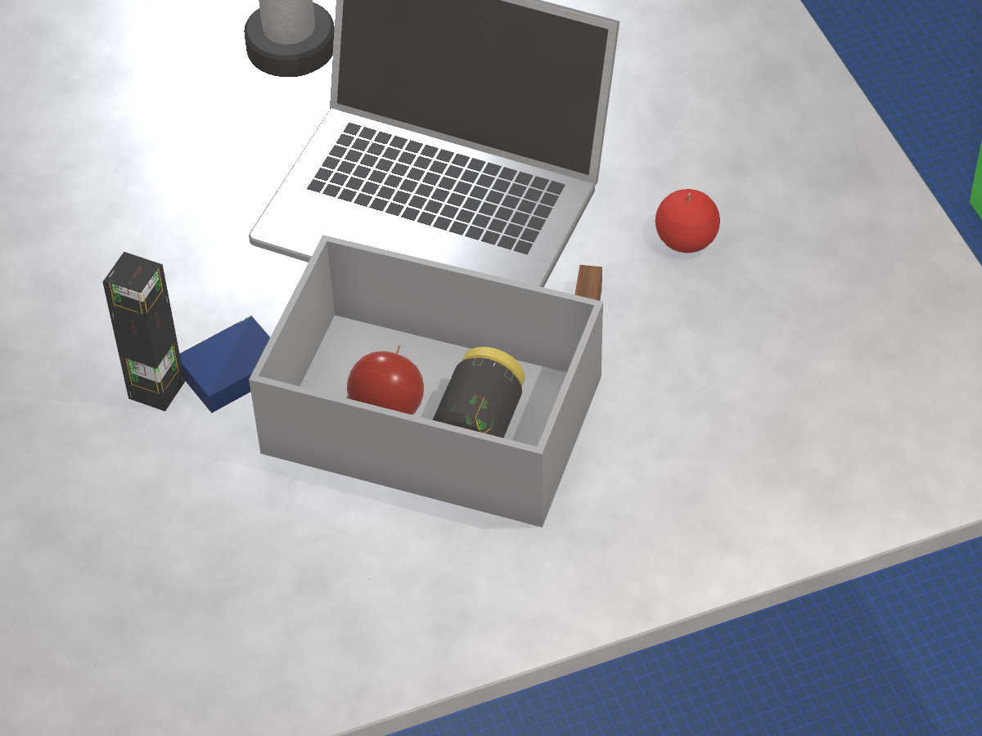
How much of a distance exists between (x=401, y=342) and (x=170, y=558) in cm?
34.8

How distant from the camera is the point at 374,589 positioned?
2299mm

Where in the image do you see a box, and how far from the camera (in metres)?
[224, 363], 2.446 metres

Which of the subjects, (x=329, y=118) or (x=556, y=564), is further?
(x=329, y=118)

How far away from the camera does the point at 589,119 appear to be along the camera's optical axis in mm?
2577

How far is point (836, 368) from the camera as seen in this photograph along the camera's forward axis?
2462 millimetres

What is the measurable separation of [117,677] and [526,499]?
42.7 cm

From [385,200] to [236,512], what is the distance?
432mm

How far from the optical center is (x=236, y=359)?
244.9 centimetres

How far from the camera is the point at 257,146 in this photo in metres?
2.681

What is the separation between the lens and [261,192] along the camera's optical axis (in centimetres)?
263.6

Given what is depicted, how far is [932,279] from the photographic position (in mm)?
2536

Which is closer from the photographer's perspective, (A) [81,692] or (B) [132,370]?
(A) [81,692]

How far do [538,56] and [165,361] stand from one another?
0.528 meters

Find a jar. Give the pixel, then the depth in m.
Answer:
(483, 392), 2.356 m

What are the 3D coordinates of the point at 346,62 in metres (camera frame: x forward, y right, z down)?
(2.659, -0.162, -0.343)

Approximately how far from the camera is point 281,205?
2606 millimetres

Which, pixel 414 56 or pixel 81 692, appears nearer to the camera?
pixel 81 692

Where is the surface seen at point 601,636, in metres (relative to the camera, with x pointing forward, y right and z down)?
(2.260, 0.105, 0.256)
